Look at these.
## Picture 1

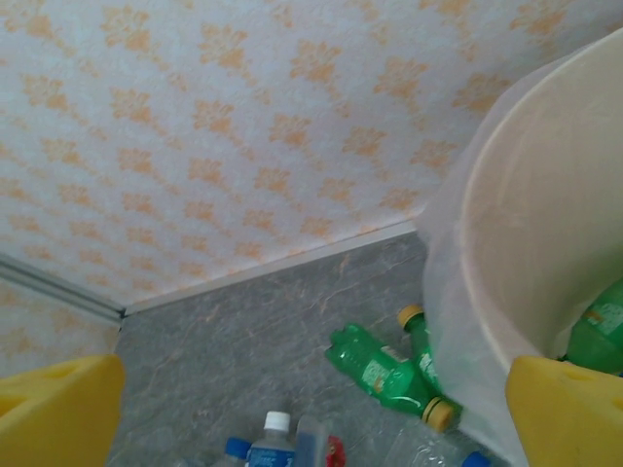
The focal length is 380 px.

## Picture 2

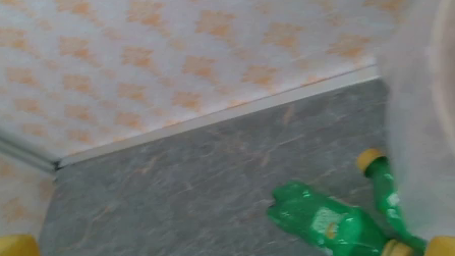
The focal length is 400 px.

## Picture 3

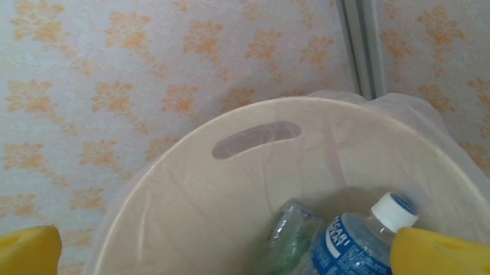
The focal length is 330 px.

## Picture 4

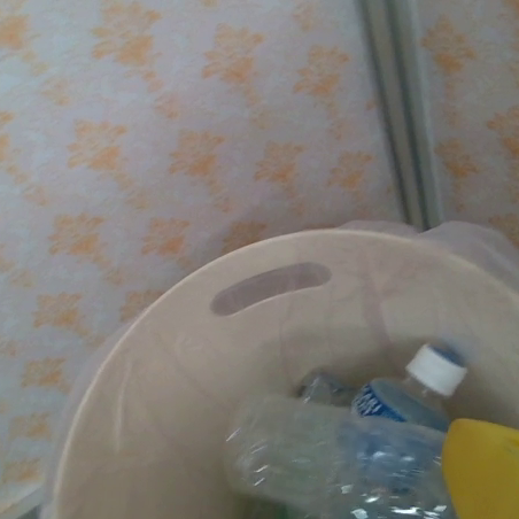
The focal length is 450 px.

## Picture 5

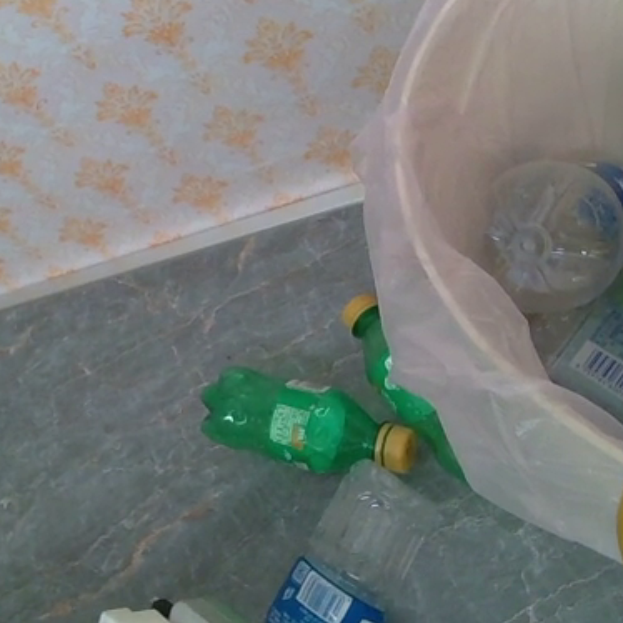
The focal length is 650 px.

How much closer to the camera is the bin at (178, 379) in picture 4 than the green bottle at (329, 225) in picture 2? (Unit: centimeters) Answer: 7.6 centimeters
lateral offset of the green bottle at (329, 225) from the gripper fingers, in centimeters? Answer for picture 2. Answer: right: 10.3 centimeters
